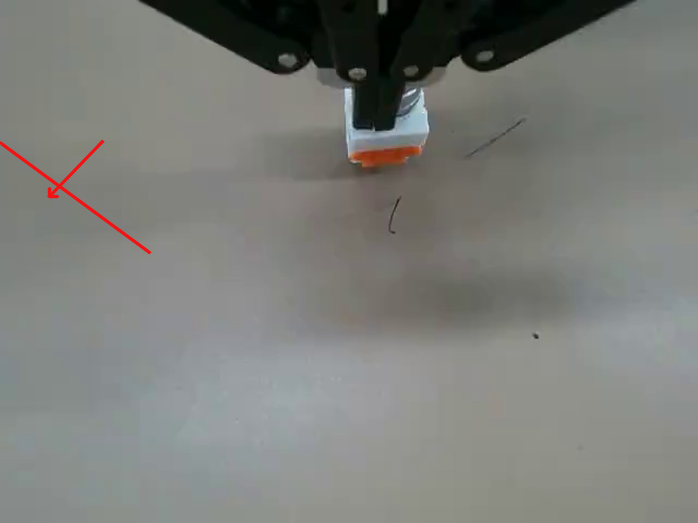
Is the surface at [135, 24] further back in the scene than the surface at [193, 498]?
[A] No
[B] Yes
B
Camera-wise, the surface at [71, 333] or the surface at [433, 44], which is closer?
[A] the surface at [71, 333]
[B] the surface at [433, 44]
B
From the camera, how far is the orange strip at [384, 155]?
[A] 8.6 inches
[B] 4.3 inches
A
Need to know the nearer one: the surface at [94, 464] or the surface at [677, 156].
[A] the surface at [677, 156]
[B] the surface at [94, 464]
B
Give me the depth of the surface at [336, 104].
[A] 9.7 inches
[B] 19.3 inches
A
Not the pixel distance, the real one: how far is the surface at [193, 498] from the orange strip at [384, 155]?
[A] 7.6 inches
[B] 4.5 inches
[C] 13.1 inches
A
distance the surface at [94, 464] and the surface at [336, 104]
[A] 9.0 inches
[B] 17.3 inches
A
